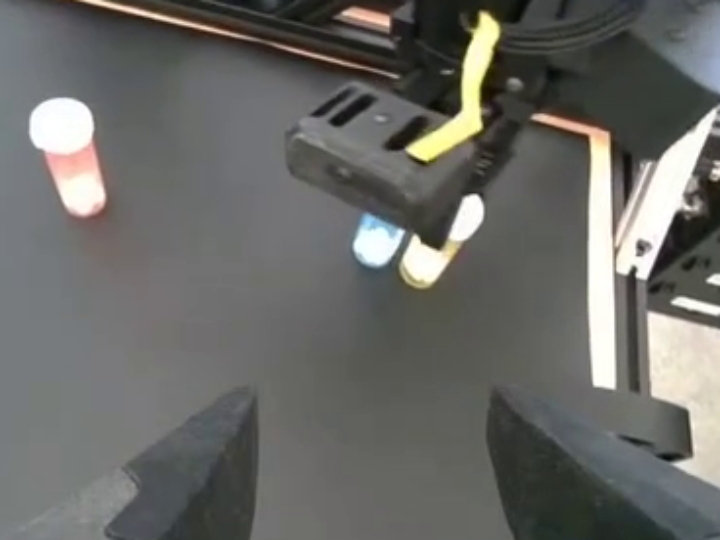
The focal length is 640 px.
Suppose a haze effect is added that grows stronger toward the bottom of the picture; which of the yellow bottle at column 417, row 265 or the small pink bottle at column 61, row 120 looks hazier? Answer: The yellow bottle.
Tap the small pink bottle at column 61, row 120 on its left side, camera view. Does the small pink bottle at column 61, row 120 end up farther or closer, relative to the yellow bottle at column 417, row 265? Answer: Closer.
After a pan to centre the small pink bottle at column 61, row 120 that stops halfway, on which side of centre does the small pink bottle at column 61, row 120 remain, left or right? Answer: Left.
